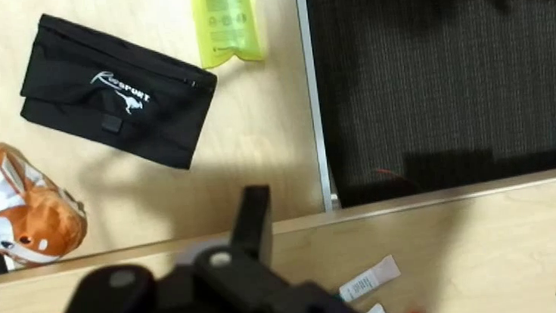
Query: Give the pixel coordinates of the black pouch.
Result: (116, 90)
